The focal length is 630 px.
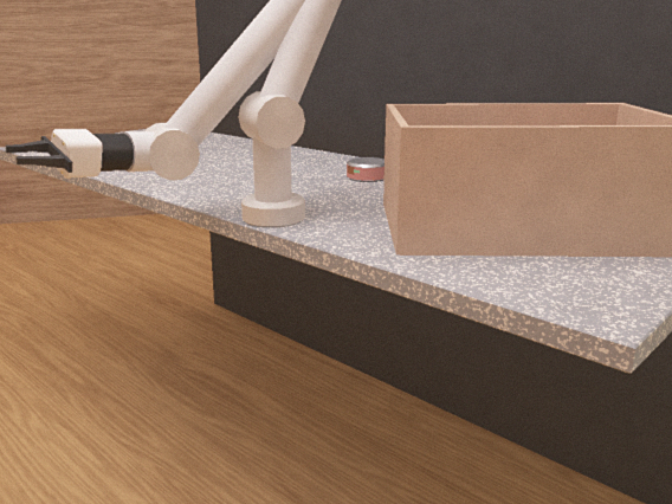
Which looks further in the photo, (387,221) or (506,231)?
(387,221)

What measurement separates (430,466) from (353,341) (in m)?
0.483

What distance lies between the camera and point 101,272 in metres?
2.605

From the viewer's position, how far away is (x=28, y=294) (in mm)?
2388

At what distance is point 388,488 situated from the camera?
1399 millimetres

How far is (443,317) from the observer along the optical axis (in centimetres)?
161.3

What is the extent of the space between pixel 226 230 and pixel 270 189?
109 mm

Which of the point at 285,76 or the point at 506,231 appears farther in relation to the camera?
the point at 285,76

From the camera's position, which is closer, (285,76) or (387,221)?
(285,76)

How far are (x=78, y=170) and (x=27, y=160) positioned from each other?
6.8 cm

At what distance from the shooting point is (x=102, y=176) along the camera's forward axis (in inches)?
50.95

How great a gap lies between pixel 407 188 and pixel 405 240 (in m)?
0.071

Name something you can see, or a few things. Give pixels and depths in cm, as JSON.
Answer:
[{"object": "can", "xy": [366, 169], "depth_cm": 123.7}]

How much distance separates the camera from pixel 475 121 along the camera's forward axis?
1036 millimetres

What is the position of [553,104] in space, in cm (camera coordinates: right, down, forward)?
(34.8, -23.7, 102.7)

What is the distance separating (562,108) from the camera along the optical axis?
1.029m

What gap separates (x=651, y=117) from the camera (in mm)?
923

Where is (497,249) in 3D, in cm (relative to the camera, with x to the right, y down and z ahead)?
(21.3, -0.4, 84.5)
